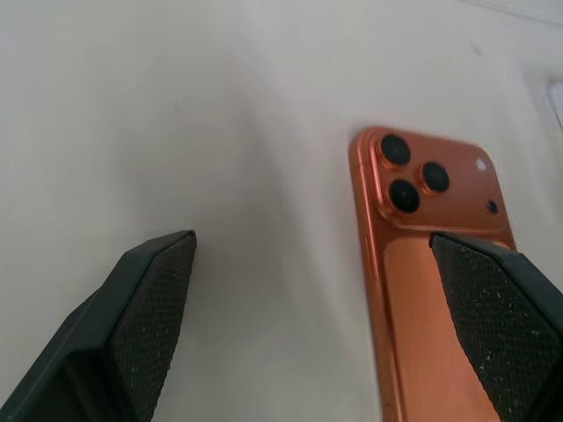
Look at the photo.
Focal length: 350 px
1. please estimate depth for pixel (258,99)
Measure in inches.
About 4.9 inches.
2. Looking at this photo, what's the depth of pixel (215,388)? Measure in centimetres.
It's roughly 8.8 centimetres from the lens.
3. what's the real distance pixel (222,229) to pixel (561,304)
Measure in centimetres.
Roughly 8.2 centimetres.
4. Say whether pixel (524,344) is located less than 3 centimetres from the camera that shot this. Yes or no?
No
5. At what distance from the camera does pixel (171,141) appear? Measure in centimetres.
10.7 centimetres.
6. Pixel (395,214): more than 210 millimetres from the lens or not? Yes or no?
No
